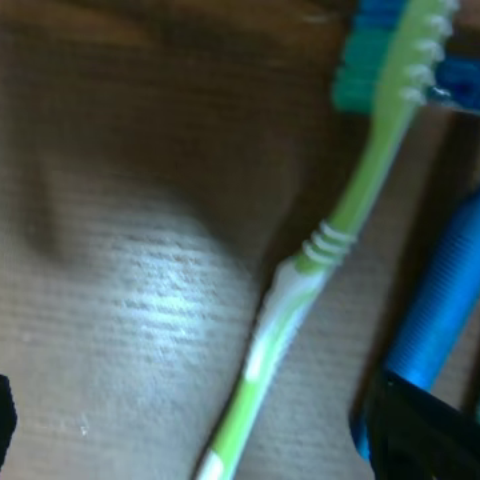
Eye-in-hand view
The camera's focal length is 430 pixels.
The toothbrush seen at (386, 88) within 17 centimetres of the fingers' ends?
yes
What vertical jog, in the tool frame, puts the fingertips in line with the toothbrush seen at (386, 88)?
up 6.0 centimetres
